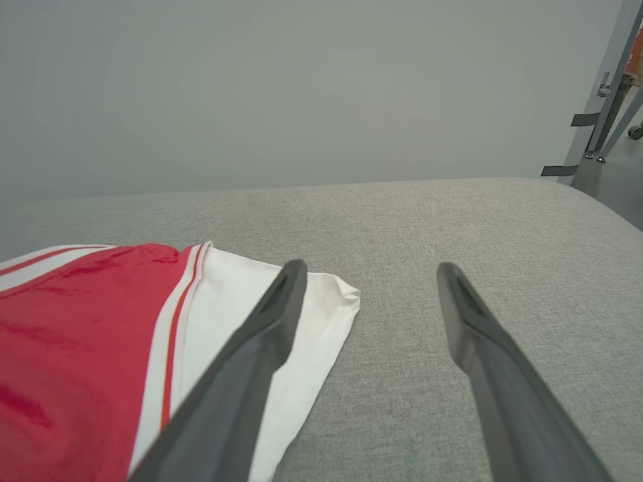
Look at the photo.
Looking through the camera, the spot at pixel (269, 63) is about 45.7 centimeters away.
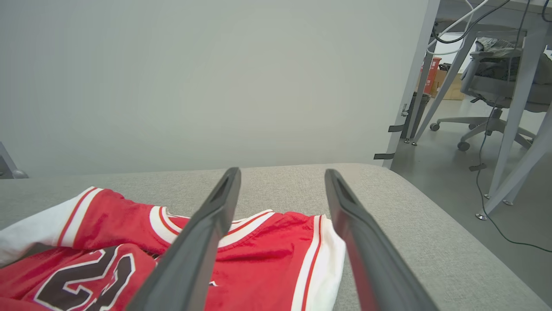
Looking through the camera, the spot at pixel (470, 236) is about 28.7 centimeters away.
